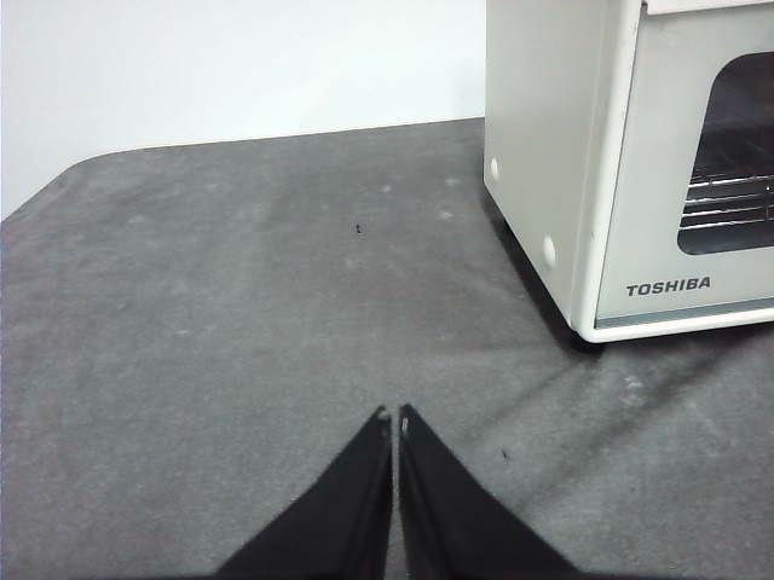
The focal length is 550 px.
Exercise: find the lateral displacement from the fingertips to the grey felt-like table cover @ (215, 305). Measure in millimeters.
Roughly 123 mm left.
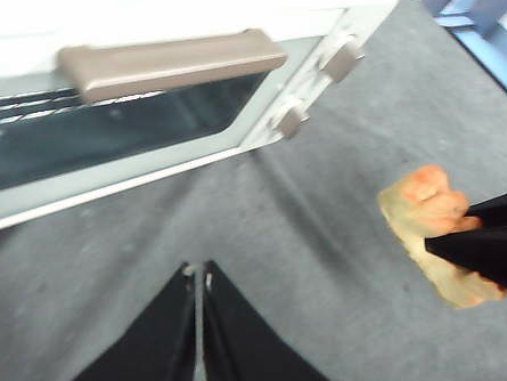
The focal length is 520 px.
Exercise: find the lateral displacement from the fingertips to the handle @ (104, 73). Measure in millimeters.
Roughly 43 mm left.
